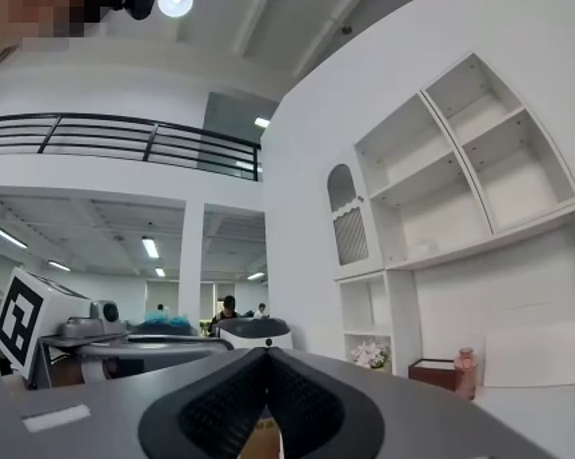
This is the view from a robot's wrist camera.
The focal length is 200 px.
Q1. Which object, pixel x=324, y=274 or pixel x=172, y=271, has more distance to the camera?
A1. pixel x=172, y=271

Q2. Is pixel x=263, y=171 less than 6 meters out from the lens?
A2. yes

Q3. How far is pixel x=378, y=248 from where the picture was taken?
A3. about 0.80 meters

